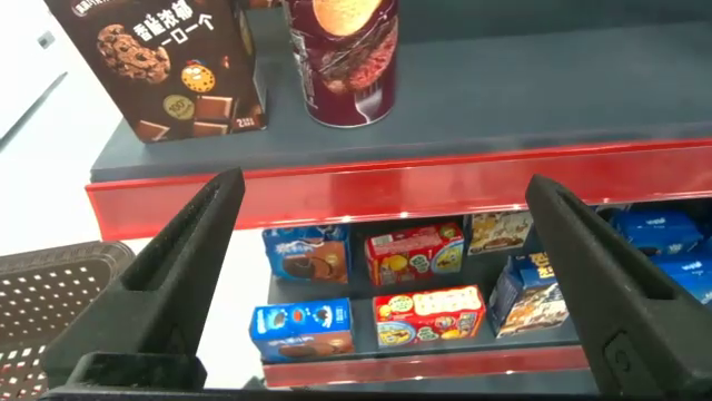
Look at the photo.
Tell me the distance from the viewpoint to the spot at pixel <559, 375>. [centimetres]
56.3 centimetres

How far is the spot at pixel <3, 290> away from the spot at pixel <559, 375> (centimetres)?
67.7 centimetres

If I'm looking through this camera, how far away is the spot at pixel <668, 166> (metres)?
0.235 metres

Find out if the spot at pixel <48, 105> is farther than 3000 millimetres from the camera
no

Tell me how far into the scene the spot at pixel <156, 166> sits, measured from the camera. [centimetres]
24.0 centimetres

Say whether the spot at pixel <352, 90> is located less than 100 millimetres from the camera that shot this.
no

